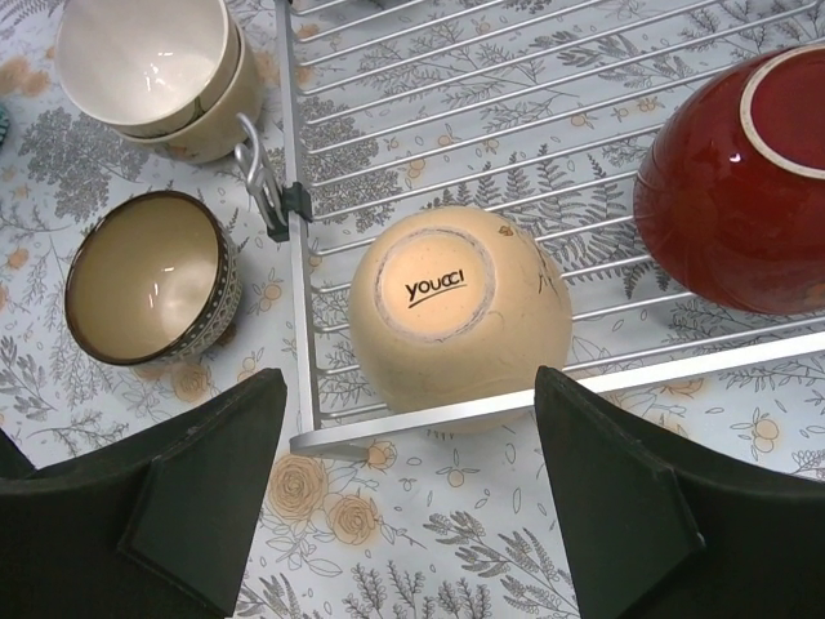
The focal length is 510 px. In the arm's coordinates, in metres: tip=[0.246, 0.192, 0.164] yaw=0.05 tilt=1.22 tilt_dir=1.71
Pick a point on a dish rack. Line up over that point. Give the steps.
Dish rack: pixel (342, 432)
Going straight down, the gripper lands at: (444, 407)
Gap right in the image: about -0.043 m
Gap up in the image: about -0.009 m
Image right, in the arm's axes = (cos(yaw), sin(yaw)) = (cos(0.05), sin(0.05)) = (0.999, 0.050)
Image up, in the arm's axes = (-sin(yaw), cos(yaw)) = (-0.050, 0.999)
Move = gap right * image right + gap up * image up = -0.043 * (0.999, 0.050) + (-0.009) * (-0.050, 0.999) = (-0.043, -0.011) m
Target = tip + move = (0.246, 0.192) + (-0.043, -0.011) = (0.203, 0.181) m
Distance to move = sqrt((-0.043)^2 + (-0.011)^2) = 0.044 m
Lined up before moving (within 0.02 m)? 0.044 >= 0.02, so no
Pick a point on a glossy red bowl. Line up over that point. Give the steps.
Glossy red bowl: pixel (728, 196)
Going straight down, the gripper lands at: (444, 407)
Gap right in the image: about 0.115 m
Gap up in the image: about 0.077 m
Image right, in the arm's axes = (cos(yaw), sin(yaw)) = (cos(0.05), sin(0.05)) = (0.999, 0.050)
Image up, in the arm's axes = (-sin(yaw), cos(yaw)) = (-0.050, 0.999)
Move = gap right * image right + gap up * image up = 0.115 * (0.999, 0.050) + 0.077 * (-0.050, 0.999) = (0.111, 0.083) m
Target = tip + move = (0.246, 0.192) + (0.111, 0.083) = (0.357, 0.275) m
Distance to move = sqrt(0.111^2 + 0.083^2) = 0.139 m
Lined up before moving (within 0.02 m)? 0.139 >= 0.02, so no
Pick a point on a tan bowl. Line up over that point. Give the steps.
Tan bowl: pixel (152, 283)
Going straight down, the gripper lands at: (444, 407)
Gap right in the image: about -0.218 m
Gap up in the image: about 0.104 m
Image right, in the arm's axes = (cos(yaw), sin(yaw)) = (cos(0.05), sin(0.05)) = (0.999, 0.050)
Image up, in the arm's axes = (-sin(yaw), cos(yaw)) = (-0.050, 0.999)
Move = gap right * image right + gap up * image up = -0.218 * (0.999, 0.050) + 0.104 * (-0.050, 0.999) = (-0.223, 0.093) m
Target = tip + move = (0.246, 0.192) + (-0.223, 0.093) = (0.023, 0.285) m
Distance to move = sqrt((-0.223)^2 + 0.093^2) = 0.242 m
Lined up before moving (within 0.02 m)? 0.242 >= 0.02, so no
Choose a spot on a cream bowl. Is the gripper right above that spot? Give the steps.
Cream bowl: pixel (145, 65)
Going straight down, the gripper lands at: (444, 407)
Gap right in the image: about -0.222 m
Gap up in the image: about 0.260 m
Image right, in the arm's axes = (cos(yaw), sin(yaw)) = (cos(0.05), sin(0.05)) = (0.999, 0.050)
Image up, in the arm's axes = (-sin(yaw), cos(yaw)) = (-0.050, 0.999)
Move = gap right * image right + gap up * image up = -0.222 * (0.999, 0.050) + 0.260 * (-0.050, 0.999) = (-0.235, 0.249) m
Target = tip + move = (0.246, 0.192) + (-0.235, 0.249) = (0.011, 0.441) m
Distance to move = sqrt((-0.235)^2 + 0.249^2) = 0.342 m
Lined up (within 0.02 m)? 0.342 >= 0.02, so no
